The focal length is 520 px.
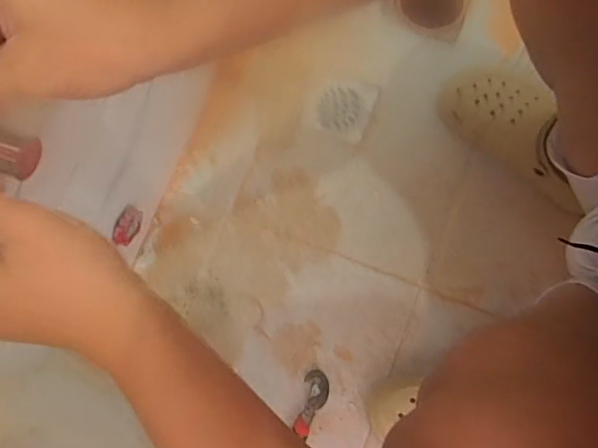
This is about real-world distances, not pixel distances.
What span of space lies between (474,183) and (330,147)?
0.22 metres

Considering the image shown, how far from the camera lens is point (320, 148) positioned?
2.647 ft

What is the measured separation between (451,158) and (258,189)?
0.983ft

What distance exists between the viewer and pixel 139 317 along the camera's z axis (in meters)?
0.27

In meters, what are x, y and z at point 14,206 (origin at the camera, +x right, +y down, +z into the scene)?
(-0.141, -0.009, 0.257)

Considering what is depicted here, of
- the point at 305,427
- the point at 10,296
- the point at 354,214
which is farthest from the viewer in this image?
the point at 354,214

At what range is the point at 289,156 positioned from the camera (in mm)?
804

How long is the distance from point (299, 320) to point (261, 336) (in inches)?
2.32

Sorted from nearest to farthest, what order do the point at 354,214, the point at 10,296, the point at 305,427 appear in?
the point at 10,296
the point at 305,427
the point at 354,214

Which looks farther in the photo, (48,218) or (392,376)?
(392,376)

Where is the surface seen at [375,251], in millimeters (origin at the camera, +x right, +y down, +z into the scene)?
(114, 41, 771)

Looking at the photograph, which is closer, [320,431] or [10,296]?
[10,296]

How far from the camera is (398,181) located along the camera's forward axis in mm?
793

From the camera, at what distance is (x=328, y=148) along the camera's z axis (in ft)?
2.65

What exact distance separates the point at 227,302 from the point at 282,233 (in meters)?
0.13

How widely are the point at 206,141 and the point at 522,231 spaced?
1.608 ft

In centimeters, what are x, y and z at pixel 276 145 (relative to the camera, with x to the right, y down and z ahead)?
(-3.5, -12.2, 81.1)

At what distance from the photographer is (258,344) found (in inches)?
29.57

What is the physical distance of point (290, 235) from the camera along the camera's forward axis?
77.1 cm

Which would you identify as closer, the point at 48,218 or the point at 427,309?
the point at 48,218

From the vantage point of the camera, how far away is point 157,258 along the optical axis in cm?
77.2

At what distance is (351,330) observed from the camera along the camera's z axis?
0.76 meters

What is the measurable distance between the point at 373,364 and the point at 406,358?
1.89 inches
